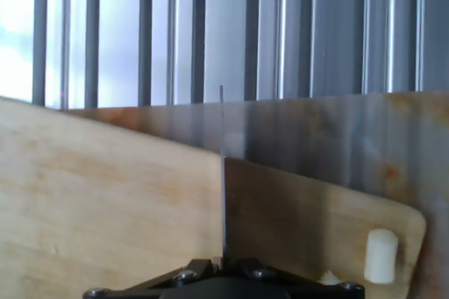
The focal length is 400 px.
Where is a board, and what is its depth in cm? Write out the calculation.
Location: (302, 220)
Edge pixels: (228, 216), (414, 267)
Size in the image = sqrt((414 - 228)^2 + (267 - 216)^2) = 193 px
Actual size ≈ 13.3 cm
Depth = focal length * actual size / size in the image = 400 * 13.3 / 193 = 27.6 cm
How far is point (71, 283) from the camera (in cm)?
28.2
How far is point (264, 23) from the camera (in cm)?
29.7
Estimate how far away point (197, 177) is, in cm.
27.9
